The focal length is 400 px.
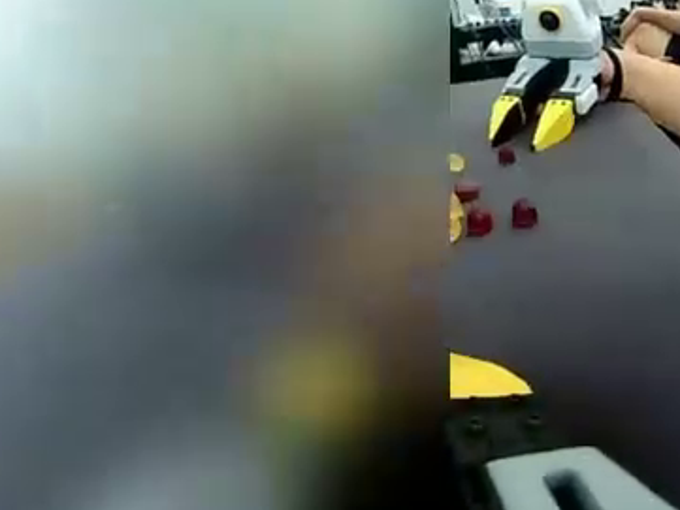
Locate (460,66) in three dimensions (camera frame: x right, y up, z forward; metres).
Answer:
(0.360, 0.568, 1.072)

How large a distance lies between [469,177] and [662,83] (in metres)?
0.275

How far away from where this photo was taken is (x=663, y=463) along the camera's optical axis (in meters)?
0.068

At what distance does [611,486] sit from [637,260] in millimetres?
131

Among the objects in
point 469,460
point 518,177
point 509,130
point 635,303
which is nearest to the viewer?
point 469,460

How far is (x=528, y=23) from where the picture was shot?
326 mm

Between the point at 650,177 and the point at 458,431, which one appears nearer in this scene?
the point at 458,431

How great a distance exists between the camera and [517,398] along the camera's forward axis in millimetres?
88

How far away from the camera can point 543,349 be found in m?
0.124

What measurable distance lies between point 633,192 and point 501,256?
0.343 ft

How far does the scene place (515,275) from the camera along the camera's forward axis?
16.7cm

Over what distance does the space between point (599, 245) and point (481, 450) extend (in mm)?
138

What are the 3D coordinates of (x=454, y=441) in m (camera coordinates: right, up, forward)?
(0.023, -0.041, 0.076)

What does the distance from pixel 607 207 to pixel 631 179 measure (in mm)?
47

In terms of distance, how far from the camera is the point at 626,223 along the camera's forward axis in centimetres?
16.8

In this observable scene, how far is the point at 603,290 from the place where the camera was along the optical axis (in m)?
0.136

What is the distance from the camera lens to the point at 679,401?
8.0cm

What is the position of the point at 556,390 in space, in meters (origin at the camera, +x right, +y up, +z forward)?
(0.066, -0.045, 0.107)

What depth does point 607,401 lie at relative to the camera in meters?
0.094

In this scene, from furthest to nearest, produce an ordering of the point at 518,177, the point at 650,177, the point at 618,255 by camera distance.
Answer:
the point at 518,177
the point at 650,177
the point at 618,255

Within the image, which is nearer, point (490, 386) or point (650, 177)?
point (490, 386)

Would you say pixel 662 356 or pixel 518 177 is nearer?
pixel 662 356

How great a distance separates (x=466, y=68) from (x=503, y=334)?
1.149m
